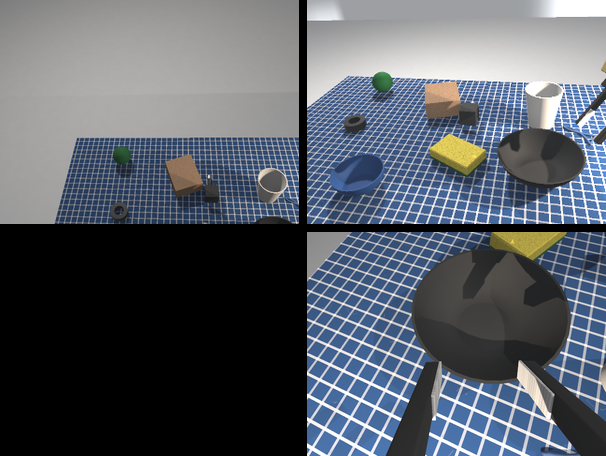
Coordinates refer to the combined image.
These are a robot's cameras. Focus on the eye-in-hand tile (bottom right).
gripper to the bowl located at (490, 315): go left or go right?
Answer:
Right.
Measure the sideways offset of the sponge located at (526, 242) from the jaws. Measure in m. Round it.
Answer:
Right 0.09 meters.
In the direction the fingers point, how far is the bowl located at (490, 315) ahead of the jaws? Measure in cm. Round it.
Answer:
13 centimeters.
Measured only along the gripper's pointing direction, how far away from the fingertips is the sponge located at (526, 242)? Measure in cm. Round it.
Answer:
17 centimeters.
